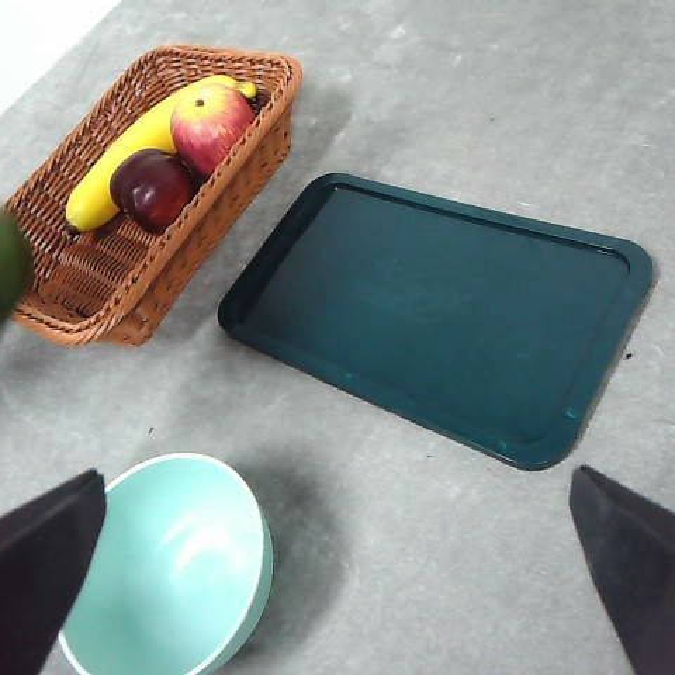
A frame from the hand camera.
<question>Express, in the camera's frame, the shift needed to bring the wicker basket near (121, 298) to the location of the bowl near (172, 601): left/right, up/down, forward/back.</question>
<answer>2.0 inches right; 7.0 inches down; 2.6 inches back</answer>
<question>Answer up or down. In the frame, which way is the red apple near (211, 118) from the wicker basket near (121, 298)?</question>
<answer>up</answer>
<question>If only the gripper can move, must it move right to line up with the red apple? Reply YES or NO.</question>
<answer>NO</answer>
<question>Is a 8 inches forward movement of the gripper going to overshoot the red apple with the fingertips? Reply YES or NO.</question>
<answer>NO</answer>
